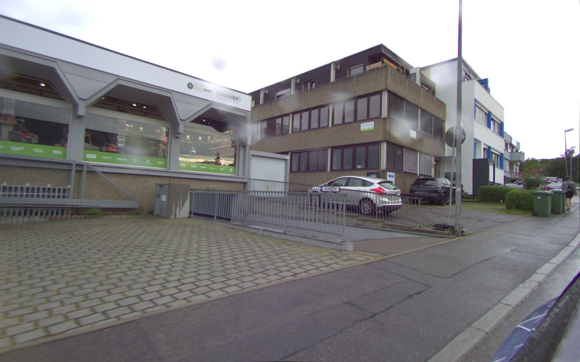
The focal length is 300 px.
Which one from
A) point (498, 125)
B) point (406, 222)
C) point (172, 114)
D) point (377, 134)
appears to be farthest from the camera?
point (498, 125)

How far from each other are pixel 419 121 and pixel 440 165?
19.9 ft

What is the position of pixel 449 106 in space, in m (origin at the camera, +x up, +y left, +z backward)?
(5.97, -14.12, -26.00)

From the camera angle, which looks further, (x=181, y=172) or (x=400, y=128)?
(x=400, y=128)

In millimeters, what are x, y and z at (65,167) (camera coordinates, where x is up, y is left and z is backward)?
(337, 7712, -10483)

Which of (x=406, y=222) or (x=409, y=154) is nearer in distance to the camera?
(x=406, y=222)

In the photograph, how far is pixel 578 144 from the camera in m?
59.0

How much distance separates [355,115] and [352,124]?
2.07 ft

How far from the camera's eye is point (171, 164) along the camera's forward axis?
13128 millimetres

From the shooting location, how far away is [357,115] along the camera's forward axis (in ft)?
68.1

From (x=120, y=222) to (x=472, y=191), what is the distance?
25.1 metres

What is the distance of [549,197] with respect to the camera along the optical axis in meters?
12.7

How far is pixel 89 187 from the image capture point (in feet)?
36.3

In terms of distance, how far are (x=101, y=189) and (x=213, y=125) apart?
8024 mm

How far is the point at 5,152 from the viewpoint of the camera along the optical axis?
9543 mm

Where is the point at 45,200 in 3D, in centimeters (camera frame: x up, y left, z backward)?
(-73, 798, -995)

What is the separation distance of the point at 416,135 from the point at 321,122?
9.10 meters

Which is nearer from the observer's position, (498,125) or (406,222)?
(406,222)

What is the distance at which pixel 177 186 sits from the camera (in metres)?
11.2

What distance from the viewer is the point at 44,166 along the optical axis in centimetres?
1018

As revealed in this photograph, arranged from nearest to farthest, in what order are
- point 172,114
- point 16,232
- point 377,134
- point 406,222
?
point 16,232 < point 406,222 < point 172,114 < point 377,134

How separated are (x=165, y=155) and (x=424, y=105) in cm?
1876

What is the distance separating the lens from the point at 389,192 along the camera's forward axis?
977 cm
